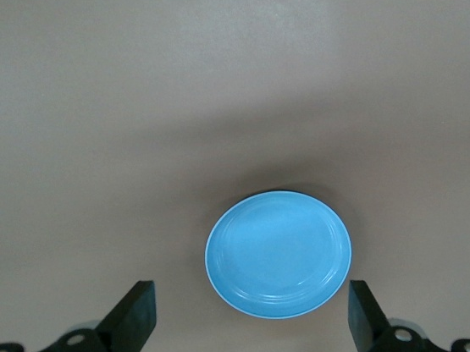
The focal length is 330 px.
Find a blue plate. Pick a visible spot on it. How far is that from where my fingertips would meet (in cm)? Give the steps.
Where the fingertips would meet: at (253, 287), depth ≈ 16.4 cm
Blue plate: at (279, 250), depth ≈ 46.2 cm
Ahead = object depth - fingertip depth = 46.2 - 16.4 = 29.8 cm
Right of the fingertips ≈ 1.9 cm
Down from the fingertips ≈ 6.1 cm
Straight-line distance = √(ahead² + right² + down²) = √(29.8² + 1.9² + 6.1²) = 30.5 cm
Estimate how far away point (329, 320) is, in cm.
50.9
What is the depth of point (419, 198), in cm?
45.5
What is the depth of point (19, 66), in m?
0.38
